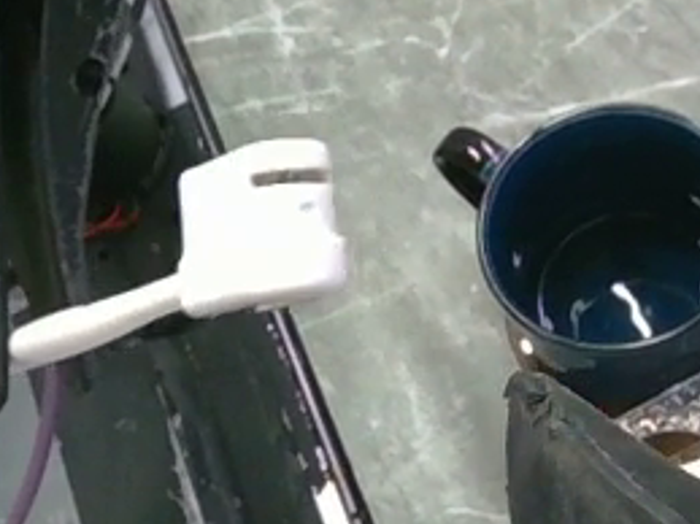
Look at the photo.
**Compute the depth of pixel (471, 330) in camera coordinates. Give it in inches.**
20.3 inches

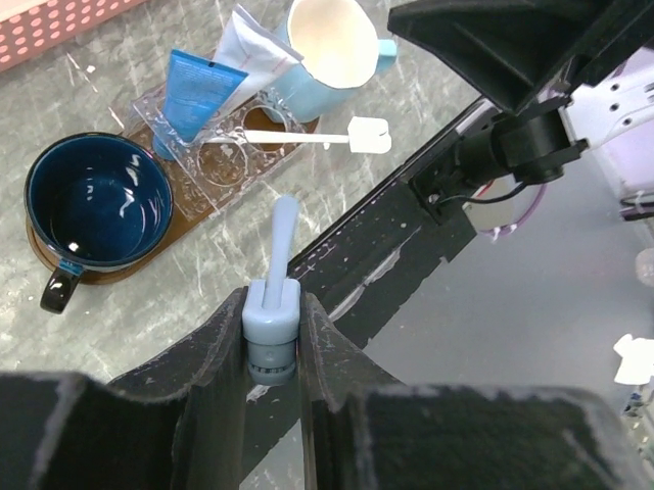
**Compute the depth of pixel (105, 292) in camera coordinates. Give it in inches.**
14.5 inches

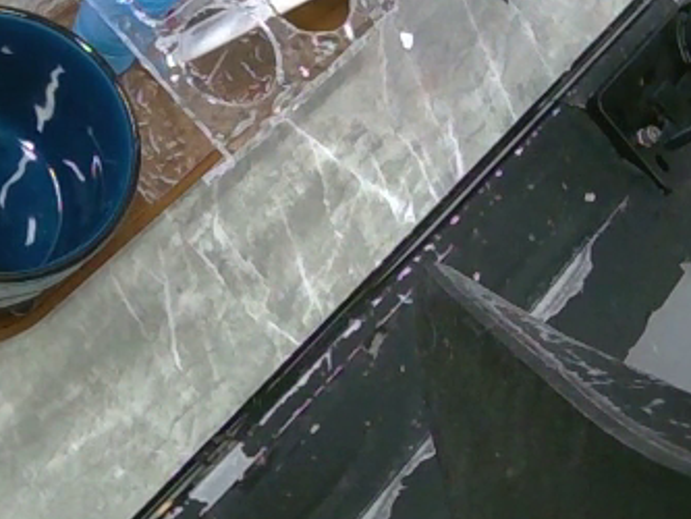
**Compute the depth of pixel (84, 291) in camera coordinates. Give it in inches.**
14.5 inches

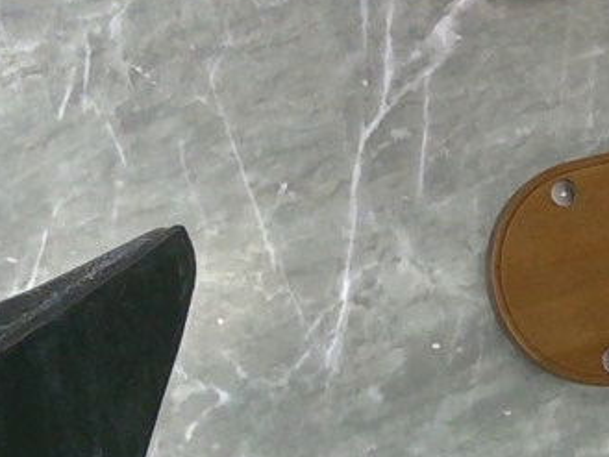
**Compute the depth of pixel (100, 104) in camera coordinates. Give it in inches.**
14.6 inches

